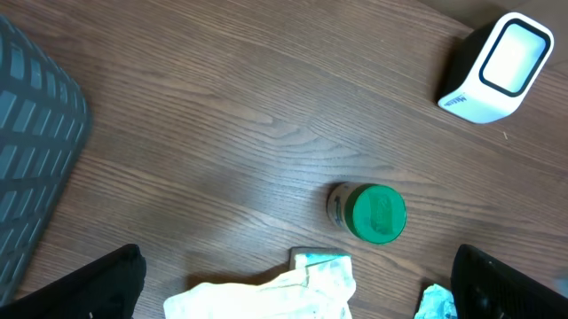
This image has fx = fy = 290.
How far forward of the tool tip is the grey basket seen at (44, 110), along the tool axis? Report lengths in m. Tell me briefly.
The grey basket is 0.146 meters ahead.
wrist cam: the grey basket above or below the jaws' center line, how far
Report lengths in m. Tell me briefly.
Should be 0.009 meters up.
